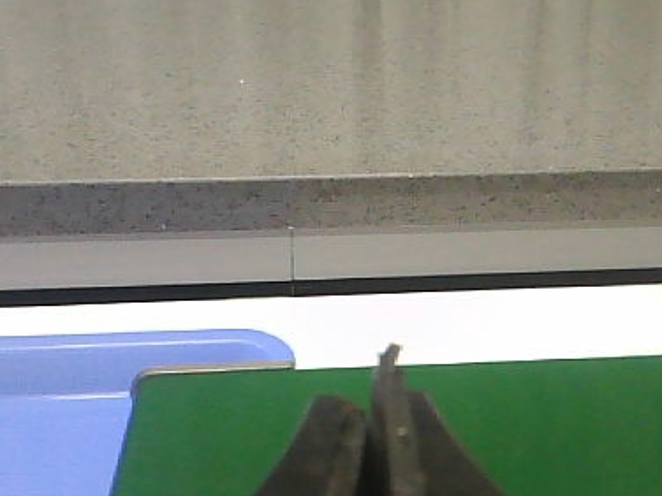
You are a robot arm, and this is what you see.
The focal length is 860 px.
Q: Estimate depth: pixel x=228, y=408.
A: Around 16.1 inches.
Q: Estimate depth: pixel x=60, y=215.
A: Around 22.7 inches.
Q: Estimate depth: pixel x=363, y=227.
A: Around 23.2 inches.
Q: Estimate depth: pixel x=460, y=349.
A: Around 22.1 inches.
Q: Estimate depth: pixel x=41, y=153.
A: Around 23.8 inches.
